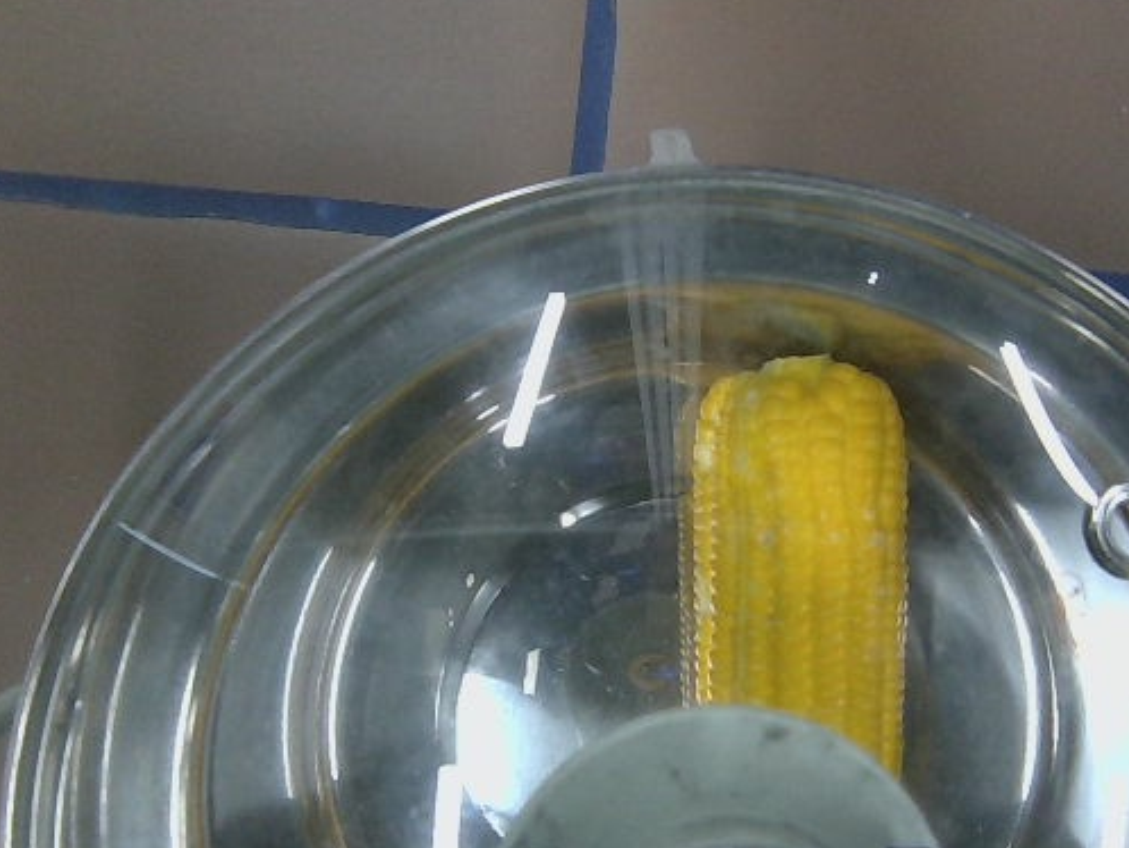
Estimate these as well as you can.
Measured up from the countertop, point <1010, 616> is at 60 mm.
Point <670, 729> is 171 mm above the countertop.
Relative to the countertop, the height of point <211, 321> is 0 mm.
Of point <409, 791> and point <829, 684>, point <409, 791> is lower.
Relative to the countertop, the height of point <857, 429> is 94 mm.
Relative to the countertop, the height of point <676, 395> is 79 mm.
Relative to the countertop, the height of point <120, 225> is 0 mm.
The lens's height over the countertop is 323 mm.
